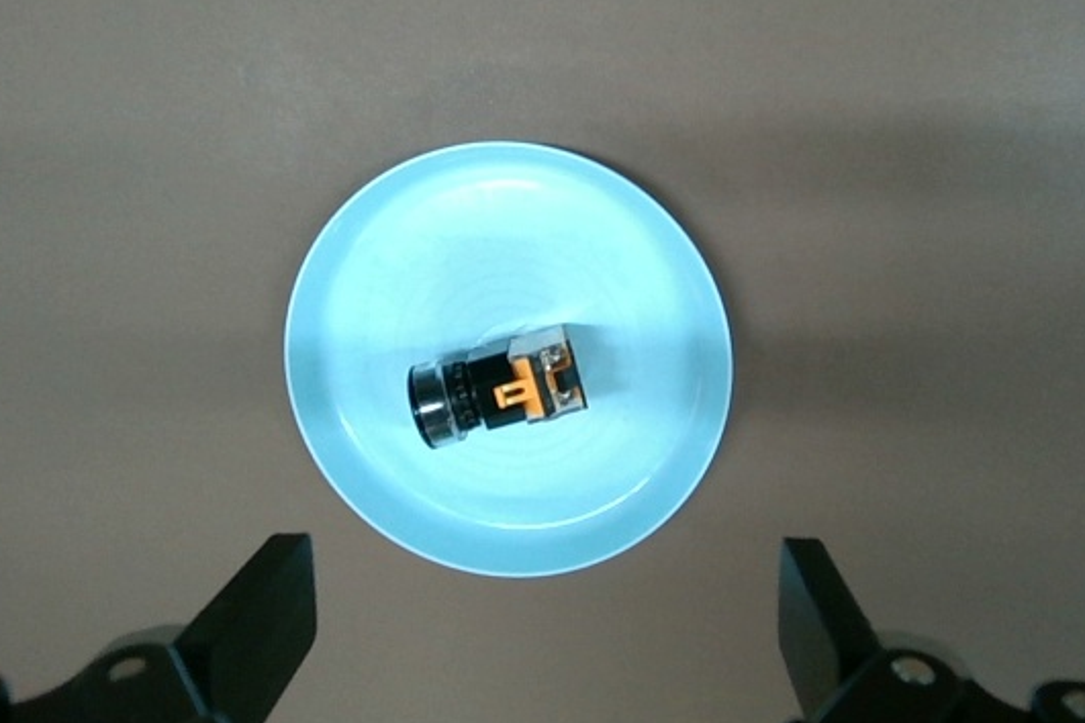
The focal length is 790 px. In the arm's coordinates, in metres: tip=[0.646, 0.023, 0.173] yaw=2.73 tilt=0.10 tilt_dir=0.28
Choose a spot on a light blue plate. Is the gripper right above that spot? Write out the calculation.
Light blue plate: pixel (475, 244)
Going straight down, the gripper lands at: (602, 370)
Offset right in the picture ~ -0.051 m
Offset up in the picture ~ 0.054 m
Picture right, in the arm's axes = (cos(yaw), sin(yaw)) = (cos(2.73), sin(2.73)) = (-0.916, 0.400)
Picture up, in the arm's axes = (-sin(yaw), cos(yaw)) = (-0.400, -0.916)
Move = offset right * picture right + offset up * picture up = -0.051 * (-0.916, 0.400) + 0.054 * (-0.400, -0.916) = (0.025, -0.070) m
Goal = tip + move = (0.646, 0.023) + (0.025, -0.070) = (0.671, -0.047) m
Distance to move = sqrt(0.025**2 + (-0.070)**2) = 0.074 m
Lined up (within 0.02 m)? 0.074 >= 0.02, so no
